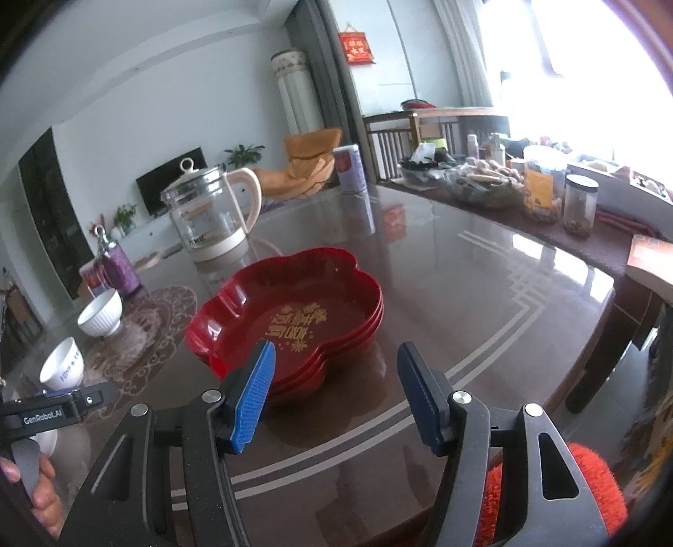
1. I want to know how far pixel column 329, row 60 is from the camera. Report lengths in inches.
72.7 in
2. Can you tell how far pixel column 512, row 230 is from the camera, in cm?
32.6 cm
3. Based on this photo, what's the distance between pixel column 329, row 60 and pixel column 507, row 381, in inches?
108.5 in
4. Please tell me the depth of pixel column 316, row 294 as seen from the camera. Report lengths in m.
0.277 m
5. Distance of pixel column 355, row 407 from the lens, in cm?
18.1 cm
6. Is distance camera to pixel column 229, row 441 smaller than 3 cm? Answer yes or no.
no
